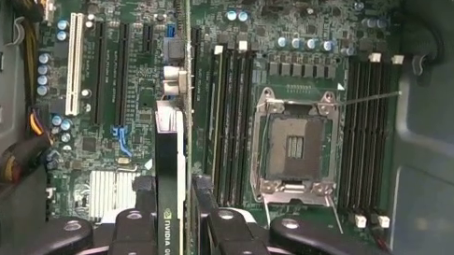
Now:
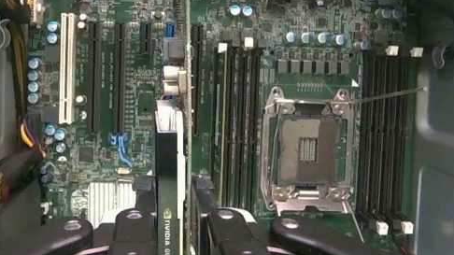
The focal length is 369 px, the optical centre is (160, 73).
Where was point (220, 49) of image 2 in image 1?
[217, 51]
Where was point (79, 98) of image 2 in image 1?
[85, 92]
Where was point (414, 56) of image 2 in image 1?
[395, 63]
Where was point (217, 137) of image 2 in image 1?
[211, 132]
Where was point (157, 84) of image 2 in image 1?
[157, 81]
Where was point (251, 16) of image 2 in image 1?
[246, 21]
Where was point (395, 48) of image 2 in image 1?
[378, 55]
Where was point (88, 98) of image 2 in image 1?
[92, 92]
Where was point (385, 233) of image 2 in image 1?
[363, 226]
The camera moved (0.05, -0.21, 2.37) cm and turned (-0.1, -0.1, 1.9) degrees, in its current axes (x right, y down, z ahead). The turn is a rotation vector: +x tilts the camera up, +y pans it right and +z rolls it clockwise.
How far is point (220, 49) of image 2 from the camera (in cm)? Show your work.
Same point in image 1: (217, 51)
Lens distortion: small
Corrected for the turn = (217, 51) rotated by (0.1, 0.1, -1.9) degrees = (217, 48)
Shift in x = 217 - 220 = -3 px, too small to triangulate
Estimated depth ≈ 27.8 cm
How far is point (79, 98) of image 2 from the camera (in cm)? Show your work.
Same point in image 1: (85, 92)
Lens distortion: small
Corrected for the turn = (85, 92) rotated by (0.1, 0.1, -1.9) degrees = (86, 94)
Shift in x = 86 - 79 = 7 px, too small to triangulate
Estimated depth ≈ 28.5 cm
